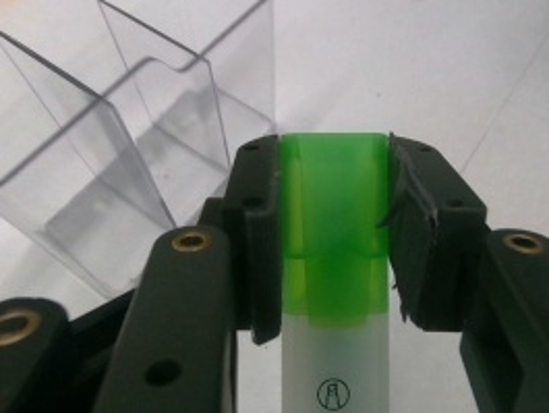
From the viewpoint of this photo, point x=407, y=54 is 27.8 cm away.
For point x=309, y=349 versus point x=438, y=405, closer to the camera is point x=309, y=349.
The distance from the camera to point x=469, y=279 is 8.0 cm.
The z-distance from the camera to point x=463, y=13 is 29.6 cm.
